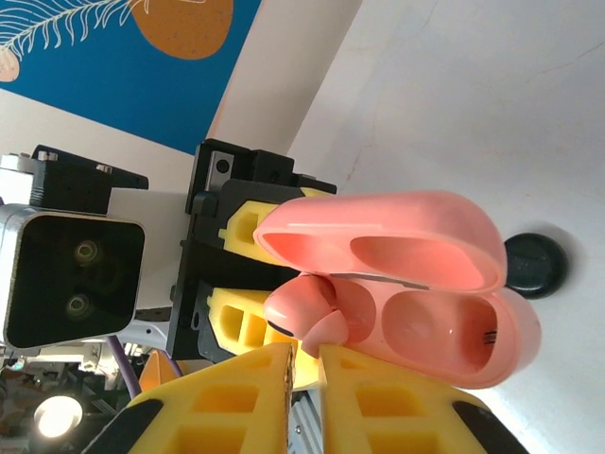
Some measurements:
Input: Determine which of the pink earbud at (301, 305) and the black disc at (534, 265) is farther from the gripper's fingertips and name it.
A. the black disc B. the pink earbud
Output: A
Input: Which is it for the black disc at (534, 265) to reach the pink charging case at (445, 336): farther from the camera, or closer to it?
A. farther B. closer
Output: B
Input: From the gripper, is the pink charging case at (445, 336) toward the left or right edge of the image?
A. left B. right
Output: B
Input: Down or up — which way should the gripper shift in the frame to retreat from the pink charging case at (445, 336)?
A. down B. up
Output: A
